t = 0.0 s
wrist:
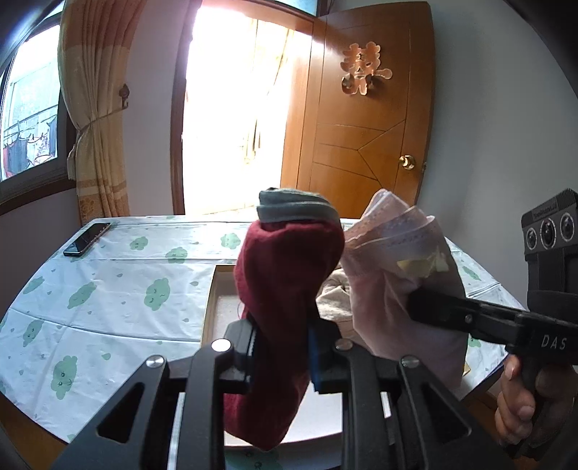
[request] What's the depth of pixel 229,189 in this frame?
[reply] Estimated at 2658 mm.
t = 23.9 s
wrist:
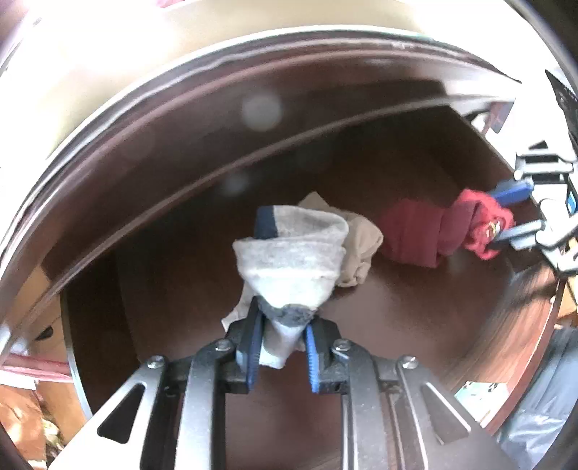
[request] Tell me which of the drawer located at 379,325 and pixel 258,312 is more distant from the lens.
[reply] I think the drawer located at 379,325.
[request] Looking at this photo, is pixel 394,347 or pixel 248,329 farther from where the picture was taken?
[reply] Looks like pixel 394,347.
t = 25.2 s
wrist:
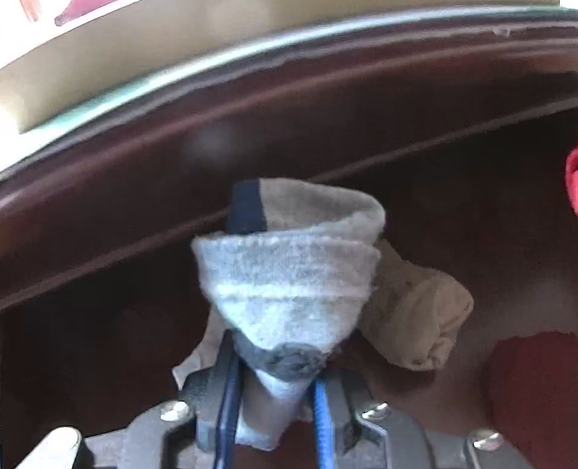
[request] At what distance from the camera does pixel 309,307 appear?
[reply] Around 81 mm.
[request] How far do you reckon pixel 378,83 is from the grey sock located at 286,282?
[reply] About 104 mm.
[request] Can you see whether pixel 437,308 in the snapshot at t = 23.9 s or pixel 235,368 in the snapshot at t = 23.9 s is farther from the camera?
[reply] Pixel 437,308 in the snapshot at t = 23.9 s is the farther one.
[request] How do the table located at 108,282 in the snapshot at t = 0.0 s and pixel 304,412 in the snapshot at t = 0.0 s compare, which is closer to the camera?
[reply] Pixel 304,412 in the snapshot at t = 0.0 s is closer to the camera.
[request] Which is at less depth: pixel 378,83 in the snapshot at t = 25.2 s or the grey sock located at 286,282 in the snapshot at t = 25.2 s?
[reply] It looks like the grey sock located at 286,282 in the snapshot at t = 25.2 s is nearer.
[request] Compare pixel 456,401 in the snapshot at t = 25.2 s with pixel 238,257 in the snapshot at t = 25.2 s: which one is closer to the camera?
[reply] Looks like pixel 238,257 in the snapshot at t = 25.2 s.
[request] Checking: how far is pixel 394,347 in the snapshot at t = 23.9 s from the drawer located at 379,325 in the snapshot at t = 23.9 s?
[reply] 23 mm
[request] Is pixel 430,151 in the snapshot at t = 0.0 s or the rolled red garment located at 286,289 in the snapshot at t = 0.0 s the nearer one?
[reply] The rolled red garment located at 286,289 in the snapshot at t = 0.0 s, by the look of it.
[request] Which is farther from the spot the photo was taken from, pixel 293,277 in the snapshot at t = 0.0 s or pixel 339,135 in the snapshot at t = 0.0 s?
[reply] Farther: pixel 339,135 in the snapshot at t = 0.0 s
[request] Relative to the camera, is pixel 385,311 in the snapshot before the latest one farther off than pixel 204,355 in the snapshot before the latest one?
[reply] yes
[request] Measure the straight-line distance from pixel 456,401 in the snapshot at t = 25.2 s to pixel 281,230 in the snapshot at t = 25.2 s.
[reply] They're about 168 mm apart.
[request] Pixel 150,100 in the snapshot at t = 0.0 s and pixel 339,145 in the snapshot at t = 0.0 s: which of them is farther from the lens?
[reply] Pixel 339,145 in the snapshot at t = 0.0 s, by depth.
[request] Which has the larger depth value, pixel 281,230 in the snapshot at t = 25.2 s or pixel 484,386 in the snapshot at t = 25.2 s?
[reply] Pixel 484,386 in the snapshot at t = 25.2 s, it's more distant.
